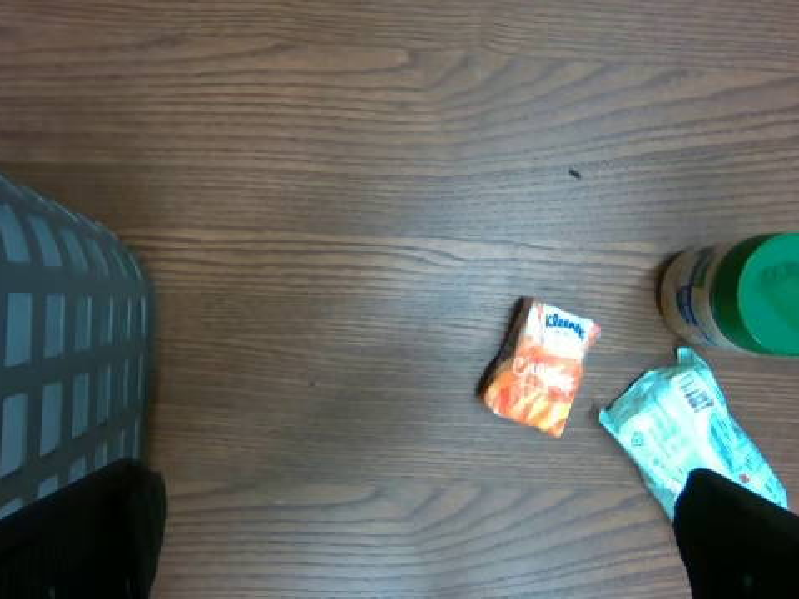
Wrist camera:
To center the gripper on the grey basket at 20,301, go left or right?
left
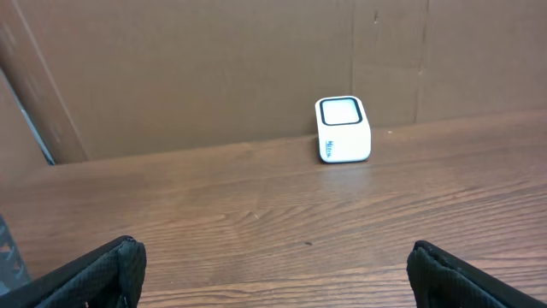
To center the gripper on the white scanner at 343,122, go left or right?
right
